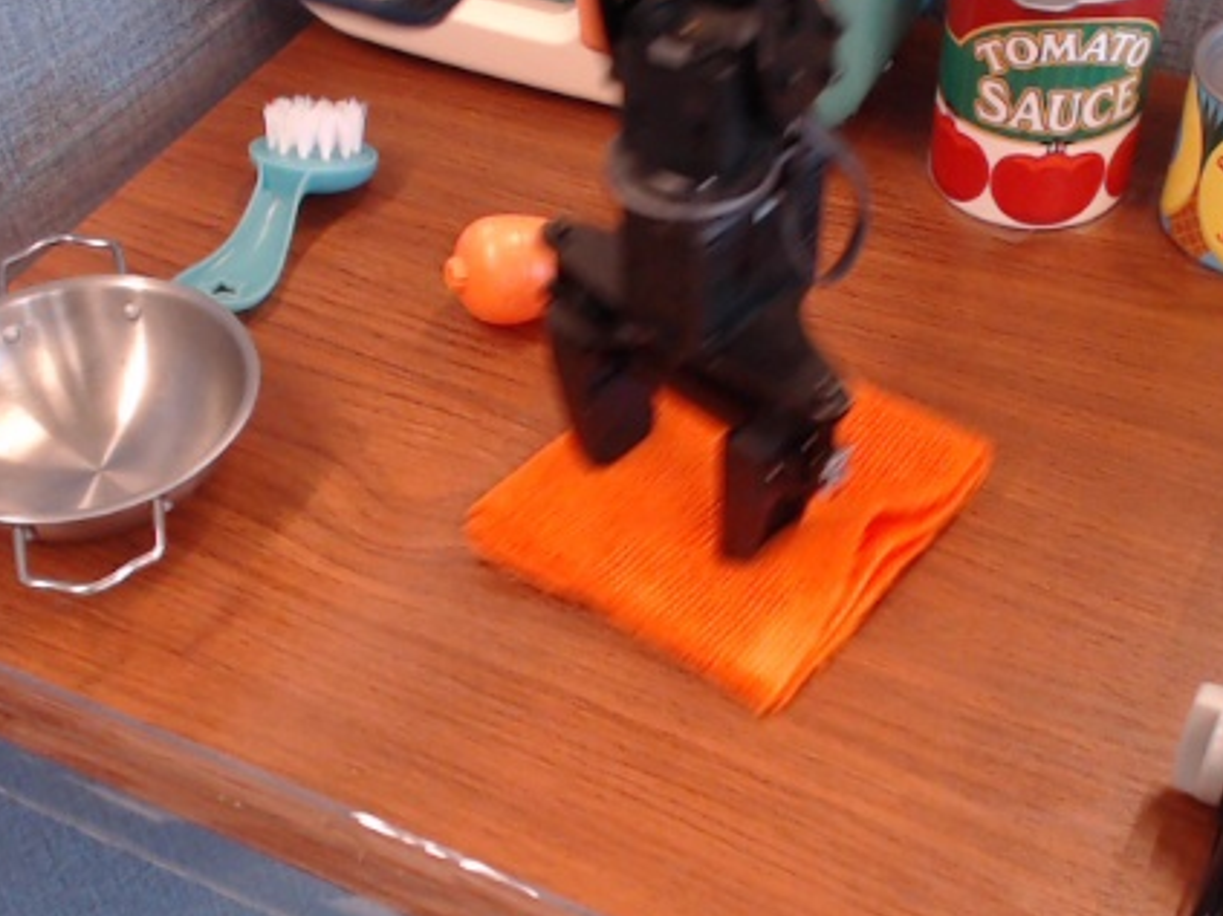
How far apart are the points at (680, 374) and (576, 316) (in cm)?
3.4
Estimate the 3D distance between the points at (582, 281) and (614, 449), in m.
0.054
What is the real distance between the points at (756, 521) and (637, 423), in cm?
6.8
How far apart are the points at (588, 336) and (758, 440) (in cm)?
6.2
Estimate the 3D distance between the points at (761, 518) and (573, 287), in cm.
8.1
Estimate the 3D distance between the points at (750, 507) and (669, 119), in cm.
10.2
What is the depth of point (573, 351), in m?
0.467
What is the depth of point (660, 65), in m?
0.389
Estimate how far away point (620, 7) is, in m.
0.397
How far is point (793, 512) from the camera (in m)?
0.473
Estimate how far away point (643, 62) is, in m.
0.391
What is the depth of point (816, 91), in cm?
41.2
